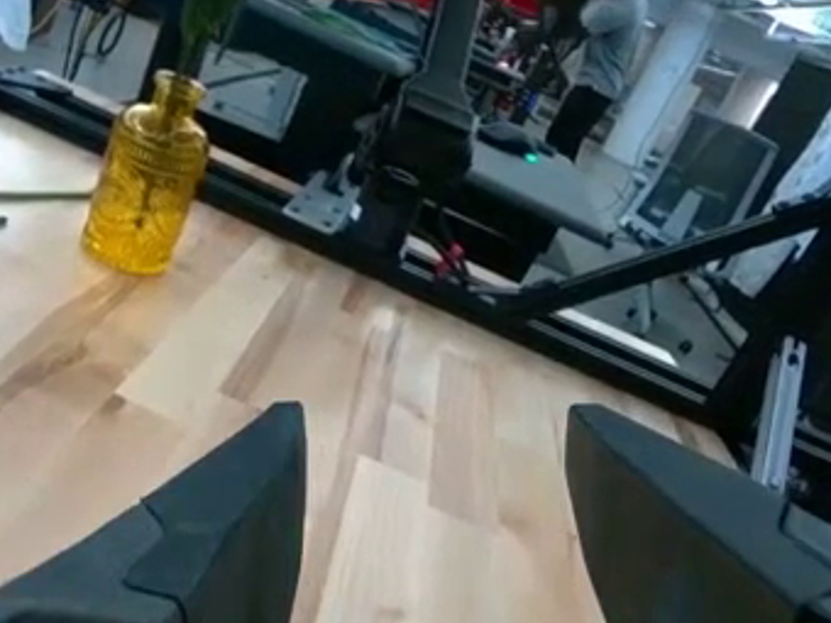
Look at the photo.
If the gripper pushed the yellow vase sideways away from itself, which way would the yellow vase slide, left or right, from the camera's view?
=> left
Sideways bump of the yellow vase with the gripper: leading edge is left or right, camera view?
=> left
